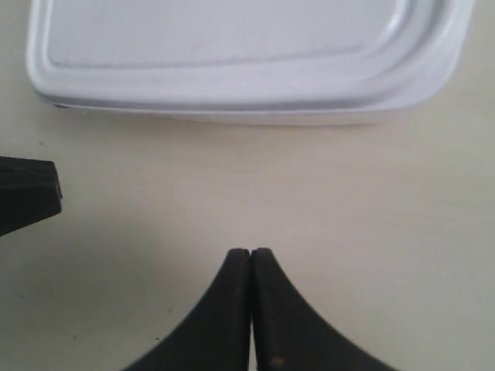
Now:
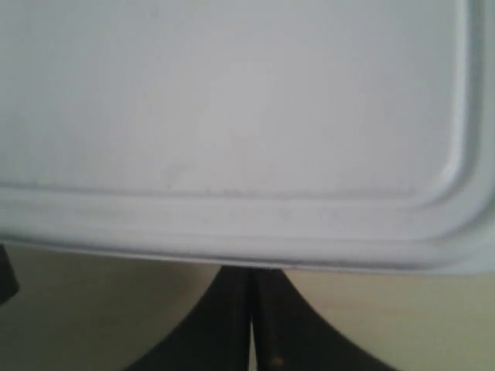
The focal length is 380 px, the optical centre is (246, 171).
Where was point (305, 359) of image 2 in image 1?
on the gripper
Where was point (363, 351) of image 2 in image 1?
on the gripper
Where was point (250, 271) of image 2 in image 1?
on the gripper
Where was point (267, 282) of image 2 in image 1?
on the gripper
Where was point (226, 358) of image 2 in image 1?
on the gripper
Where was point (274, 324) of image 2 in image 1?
on the gripper
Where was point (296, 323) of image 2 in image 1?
on the gripper
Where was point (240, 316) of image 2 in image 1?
on the gripper
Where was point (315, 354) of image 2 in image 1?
on the gripper
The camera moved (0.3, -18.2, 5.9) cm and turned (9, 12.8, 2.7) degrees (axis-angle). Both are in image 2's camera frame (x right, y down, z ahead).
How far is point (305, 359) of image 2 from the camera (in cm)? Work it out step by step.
Match in image 1: it moves with the camera, so can't triangulate
Estimated depth ≈ 6.3 cm
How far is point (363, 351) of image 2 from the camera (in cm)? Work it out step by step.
Match in image 1: it moves with the camera, so can't triangulate
Estimated depth ≈ 6.6 cm
